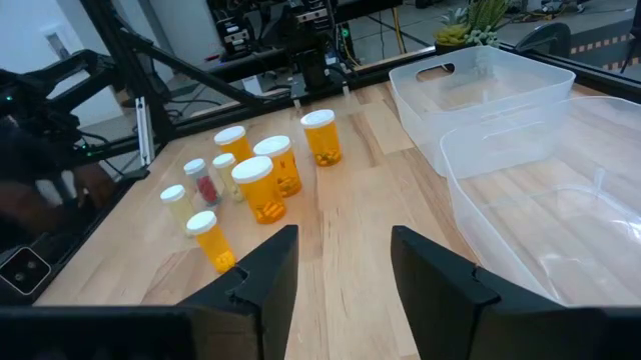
Estimate the distance from the fingertips to the white cap at <254, 168>. I need it in metres. Tell me briefly.
0.255 m in a straight line.

Moving forward 0.17 m along where it's aimed, does the hand stay short of the small medicine bottle at <274, 146>? Write 1 for yes and 0 for no.
1

How far must I translate sideways so my jaws align with the small medicine bottle at <274, 146>? I need it in metres. Tell me briefly.
0.062 m left.

